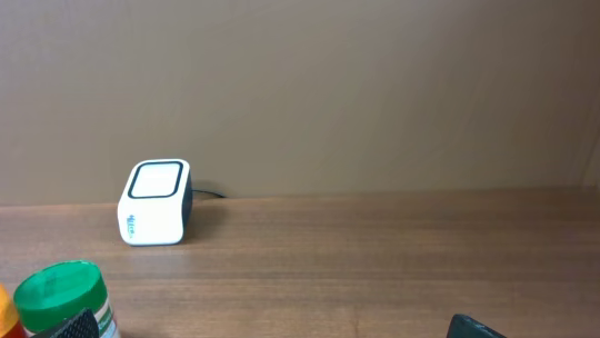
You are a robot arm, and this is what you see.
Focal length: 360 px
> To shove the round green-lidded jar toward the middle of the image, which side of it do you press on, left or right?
left
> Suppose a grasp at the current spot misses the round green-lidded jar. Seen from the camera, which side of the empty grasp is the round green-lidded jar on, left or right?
left
